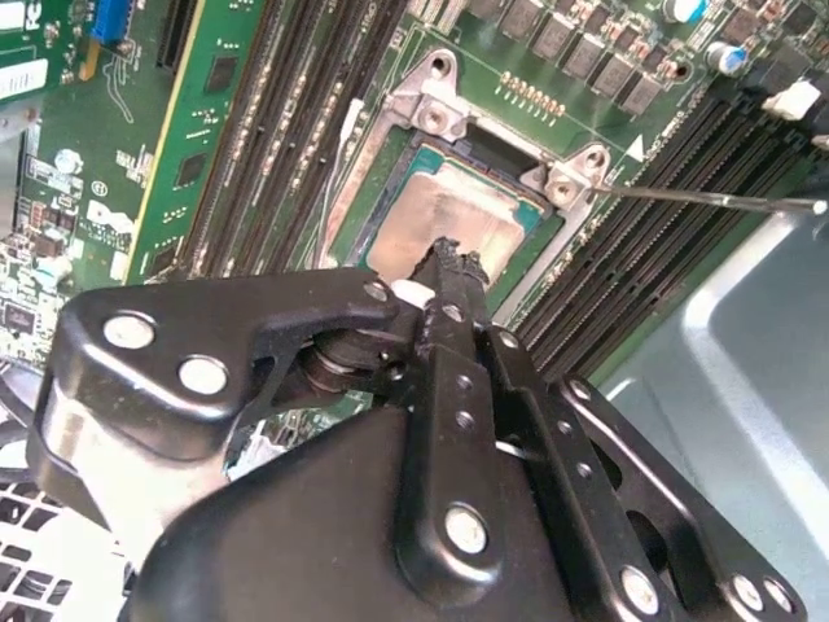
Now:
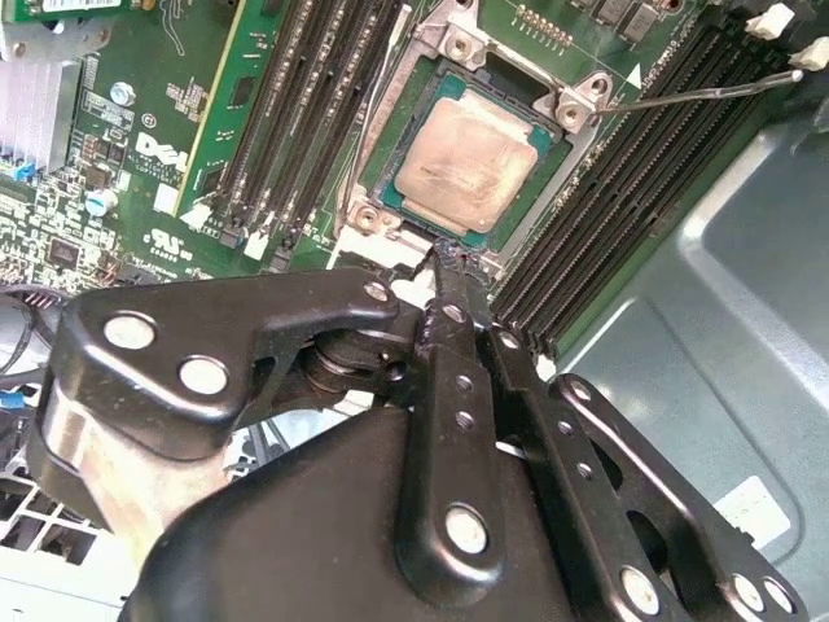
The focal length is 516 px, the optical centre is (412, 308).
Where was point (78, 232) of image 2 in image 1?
[32, 298]
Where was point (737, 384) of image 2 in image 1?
[741, 514]
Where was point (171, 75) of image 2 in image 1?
[120, 143]
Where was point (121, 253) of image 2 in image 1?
hidden
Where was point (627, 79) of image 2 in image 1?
[627, 152]
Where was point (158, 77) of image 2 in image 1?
[106, 144]
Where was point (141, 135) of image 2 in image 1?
[92, 203]
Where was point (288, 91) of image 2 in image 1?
[247, 161]
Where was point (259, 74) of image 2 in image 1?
[212, 147]
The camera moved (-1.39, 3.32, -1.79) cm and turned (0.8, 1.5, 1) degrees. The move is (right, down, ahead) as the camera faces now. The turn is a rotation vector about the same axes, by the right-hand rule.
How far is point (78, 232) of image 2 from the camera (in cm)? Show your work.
Match in image 1: (32, 298)
Lens distortion: small
Without the rotation = (32, 298) rotated by (-0.8, -1.5, -1) degrees = (11, 312)
Disparity in y = 312 - 232 = 80 px
Pixels from centre = 312 - 308 = 4 px
Depth = (focal length * move down - pixels from centre * move ahead) / disparity = (516 * 3.32 - 4 * (-1.79)) / 80 = (1713.12 - (-7.16)) / 80 = 1720.28 / 80 = 21.5 cm
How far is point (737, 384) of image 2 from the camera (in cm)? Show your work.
Match in image 1: (741, 514)
Lens distortion: small
Without the rotation = (741, 514) rotated by (-0.8, -1.5, -1) degrees = (728, 513)
Disparity in y = 513 - 384 = 129 px
Pixels from centre = 513 - 308 = 205 px
Depth = (focal length * move down - pixels from centre * move ahead) / disparity = (516 * 3.32 - 205 * (-1.79)) / 129 = (1713.12 - (-366.95)) / 129 = 2080.07 / 129 = 16.1 cm
